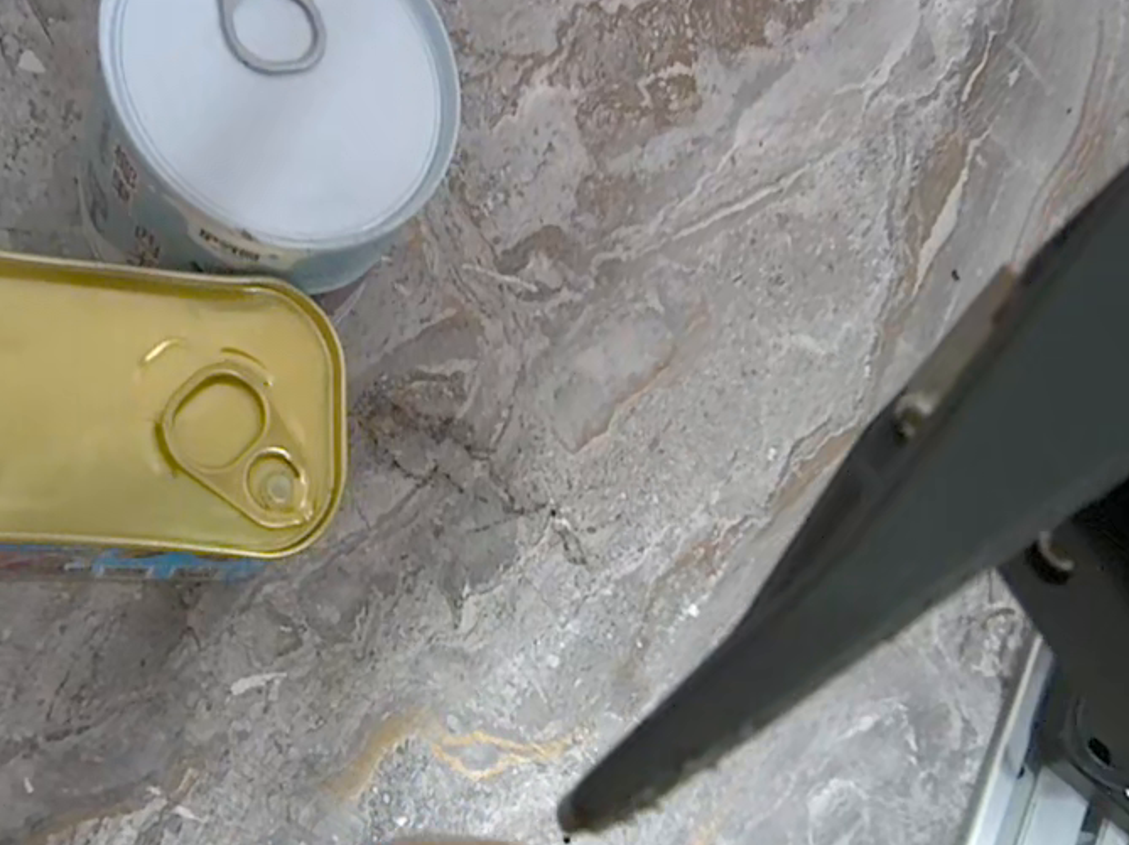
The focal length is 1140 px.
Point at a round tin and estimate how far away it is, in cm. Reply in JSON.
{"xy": [272, 156], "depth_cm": 23.0}
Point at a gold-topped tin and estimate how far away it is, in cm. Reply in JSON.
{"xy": [36, 415], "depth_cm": 21.5}
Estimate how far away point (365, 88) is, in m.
0.241
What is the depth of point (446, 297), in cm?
30.9
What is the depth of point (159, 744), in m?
0.259
